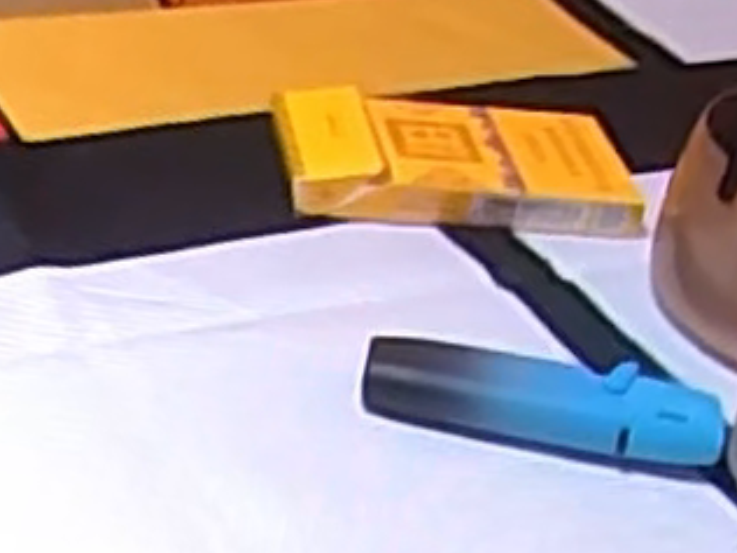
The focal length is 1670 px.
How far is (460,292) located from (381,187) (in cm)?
4.1

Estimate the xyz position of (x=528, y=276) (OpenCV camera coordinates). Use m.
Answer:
(0.044, 0.000, 0.469)

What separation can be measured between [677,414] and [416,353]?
0.201 ft

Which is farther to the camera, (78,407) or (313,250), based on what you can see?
(313,250)

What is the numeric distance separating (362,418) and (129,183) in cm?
12.3

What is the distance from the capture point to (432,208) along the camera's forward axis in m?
0.479

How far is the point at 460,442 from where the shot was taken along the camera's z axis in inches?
15.43

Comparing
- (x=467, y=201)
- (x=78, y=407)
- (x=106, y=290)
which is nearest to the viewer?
(x=78, y=407)

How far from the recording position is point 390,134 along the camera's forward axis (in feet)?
1.597

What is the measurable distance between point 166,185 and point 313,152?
0.043 metres

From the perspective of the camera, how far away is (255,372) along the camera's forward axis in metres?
0.399

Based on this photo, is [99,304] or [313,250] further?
[313,250]

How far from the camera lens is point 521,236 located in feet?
1.562

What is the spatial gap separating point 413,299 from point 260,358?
0.057m

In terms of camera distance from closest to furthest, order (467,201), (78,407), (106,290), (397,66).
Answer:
1. (78,407)
2. (106,290)
3. (467,201)
4. (397,66)

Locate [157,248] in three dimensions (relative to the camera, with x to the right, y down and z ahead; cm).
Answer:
(-5.6, -0.7, 44.4)

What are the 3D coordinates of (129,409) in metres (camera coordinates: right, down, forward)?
(-0.055, 0.031, 0.383)

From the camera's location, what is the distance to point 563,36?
1.969ft

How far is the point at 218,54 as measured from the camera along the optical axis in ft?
1.947

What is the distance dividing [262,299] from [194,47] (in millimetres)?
183

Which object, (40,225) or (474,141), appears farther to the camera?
(474,141)

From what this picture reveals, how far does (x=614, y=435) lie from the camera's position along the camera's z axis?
0.390 meters

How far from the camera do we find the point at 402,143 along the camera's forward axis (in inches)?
19.09
